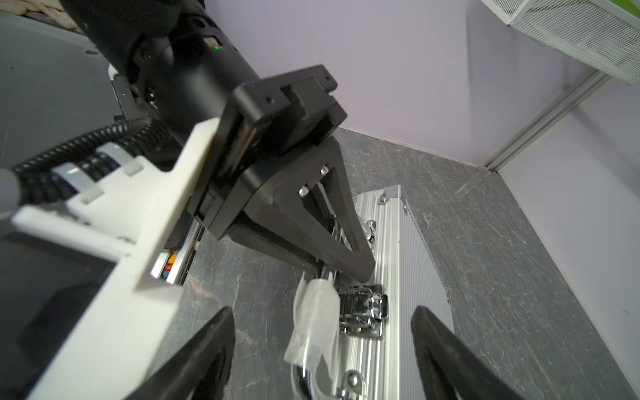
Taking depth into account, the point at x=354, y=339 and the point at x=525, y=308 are 45 centimeters apart.
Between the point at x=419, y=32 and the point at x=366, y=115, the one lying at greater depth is the point at x=366, y=115.
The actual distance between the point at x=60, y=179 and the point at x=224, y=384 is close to 9 centimeters.
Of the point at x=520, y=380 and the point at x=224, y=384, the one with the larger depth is the point at x=520, y=380.
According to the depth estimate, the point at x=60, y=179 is 8 centimeters from the camera.
